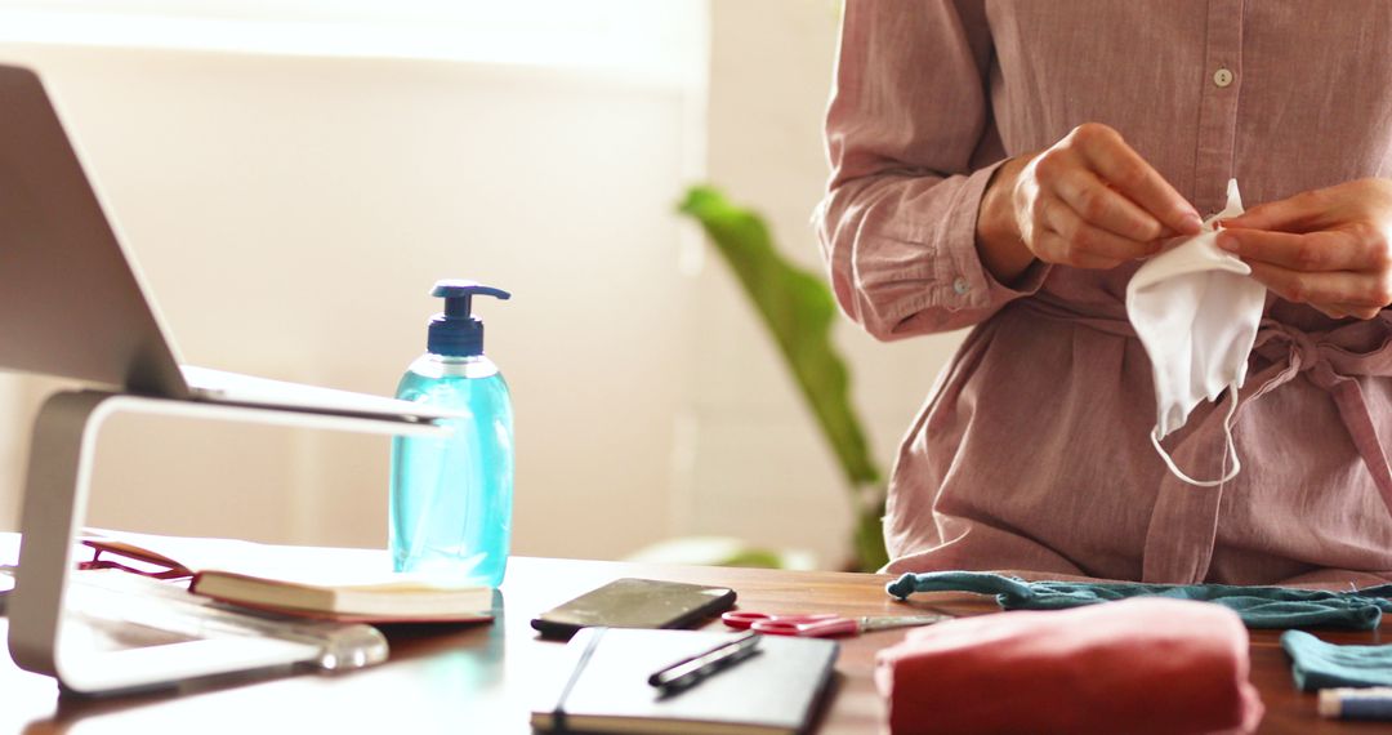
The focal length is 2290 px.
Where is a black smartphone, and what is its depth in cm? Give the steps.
Pixel: (636, 607)
Edges: (532, 619), (734, 595)
Span in the image = √((734 − 532)² + (619 − 595)²) = 203 px
Actual span ≈ 12.3 cm
Depth = focal length × actual span / span in the image = 2290 × 12.3 / 203 = 138.8 cm
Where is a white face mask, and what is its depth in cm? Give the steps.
Pixel: (1196, 329)
Edges: (1187, 482), (1230, 181)
Span in the image = √((1230 − 1187)² + (482 − 181)²) = 304 px
Actual span ≈ 18.8 cm
Depth = focal length × actual span / span in the image = 2290 × 18.8 / 304 = 141.6 cm
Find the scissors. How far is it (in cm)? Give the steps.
Pixel: (822, 624)
Edges: (719, 618), (949, 615)
Span in the image = √((949 − 719)² + (618 − 615)²) = 230 px
Actual span ≈ 13.3 cm
Depth = focal length × actual span / span in the image = 2290 × 13.3 / 230 = 132.4 cm
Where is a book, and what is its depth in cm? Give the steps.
Pixel: (294, 579)
Edges: (83, 543), (491, 607)
Span in the image = √((491 − 83)² + (607 − 543)²) = 413 px
Actual span ≈ 24.2 cm
Depth = focal length × actual span / span in the image = 2290 × 24.2 / 413 = 134.2 cm
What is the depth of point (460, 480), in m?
1.439
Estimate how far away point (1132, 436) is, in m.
1.572
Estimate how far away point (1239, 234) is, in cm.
138.1
